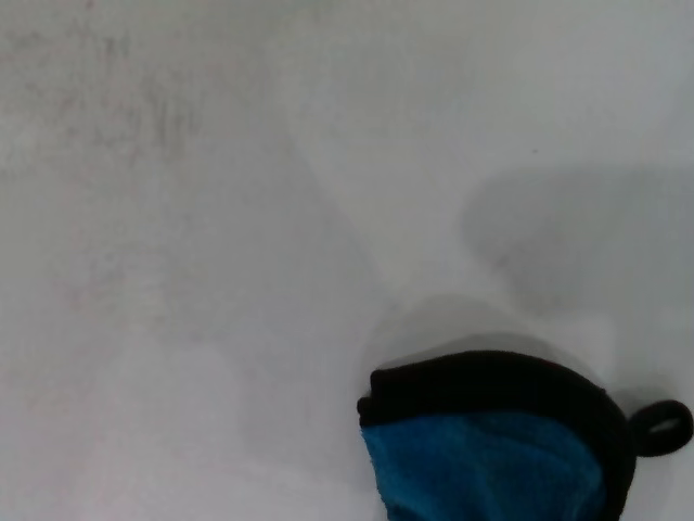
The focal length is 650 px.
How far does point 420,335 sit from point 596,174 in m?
0.09

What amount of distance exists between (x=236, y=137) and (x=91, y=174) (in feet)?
0.17

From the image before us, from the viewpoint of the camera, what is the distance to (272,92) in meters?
0.23

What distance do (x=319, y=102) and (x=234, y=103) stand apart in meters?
0.03

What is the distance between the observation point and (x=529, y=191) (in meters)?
0.23

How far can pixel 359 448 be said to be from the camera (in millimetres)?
237

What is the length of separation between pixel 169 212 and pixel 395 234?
0.267 ft

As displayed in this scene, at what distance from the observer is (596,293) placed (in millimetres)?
236

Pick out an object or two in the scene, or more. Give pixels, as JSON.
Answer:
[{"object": "rag", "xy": [488, 461]}]

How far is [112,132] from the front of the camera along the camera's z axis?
235 mm

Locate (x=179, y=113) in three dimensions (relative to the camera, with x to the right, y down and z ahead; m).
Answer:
(-0.062, -0.053, 0.235)

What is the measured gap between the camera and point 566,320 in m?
0.23

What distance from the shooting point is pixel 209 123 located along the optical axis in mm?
235

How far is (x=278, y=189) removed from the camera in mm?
236

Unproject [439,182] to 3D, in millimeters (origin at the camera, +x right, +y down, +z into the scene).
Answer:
(30, -28, 234)
